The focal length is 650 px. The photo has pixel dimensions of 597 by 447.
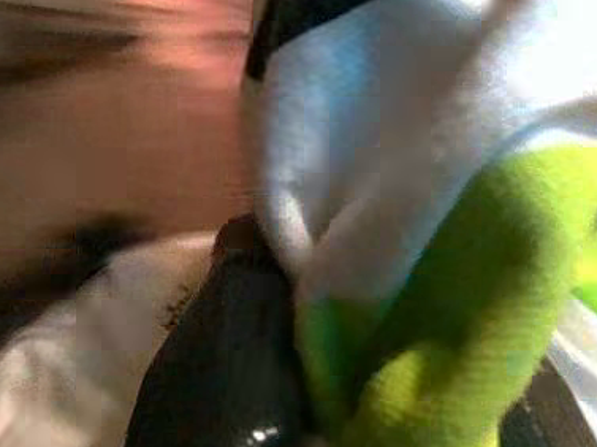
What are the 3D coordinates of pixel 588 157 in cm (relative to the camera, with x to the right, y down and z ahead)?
(2.6, -0.6, 5.7)

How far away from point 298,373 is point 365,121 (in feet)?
0.084

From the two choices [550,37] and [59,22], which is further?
[59,22]

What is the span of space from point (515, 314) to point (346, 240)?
1.6 centimetres

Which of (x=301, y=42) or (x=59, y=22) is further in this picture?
(x=59, y=22)

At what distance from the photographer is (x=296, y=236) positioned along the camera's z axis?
66mm

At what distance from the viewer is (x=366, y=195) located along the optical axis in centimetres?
6.1

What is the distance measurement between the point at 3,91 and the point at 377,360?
82.8 centimetres

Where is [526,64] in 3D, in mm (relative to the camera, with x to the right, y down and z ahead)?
(20, -14, 55)

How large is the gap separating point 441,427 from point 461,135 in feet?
0.081

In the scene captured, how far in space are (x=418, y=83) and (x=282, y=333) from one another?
0.090 ft

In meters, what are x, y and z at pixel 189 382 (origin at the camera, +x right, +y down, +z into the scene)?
(-0.010, 0.015, 0.062)

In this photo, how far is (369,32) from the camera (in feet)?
0.209

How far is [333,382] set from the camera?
0.064m

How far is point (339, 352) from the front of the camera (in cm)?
6.4

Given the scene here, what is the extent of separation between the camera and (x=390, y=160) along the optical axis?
60 millimetres

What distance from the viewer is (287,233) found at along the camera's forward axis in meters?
0.066

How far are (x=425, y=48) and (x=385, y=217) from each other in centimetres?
1.7

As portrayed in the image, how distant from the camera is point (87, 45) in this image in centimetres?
78.0

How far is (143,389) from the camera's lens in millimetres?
66

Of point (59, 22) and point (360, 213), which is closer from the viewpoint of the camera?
point (360, 213)
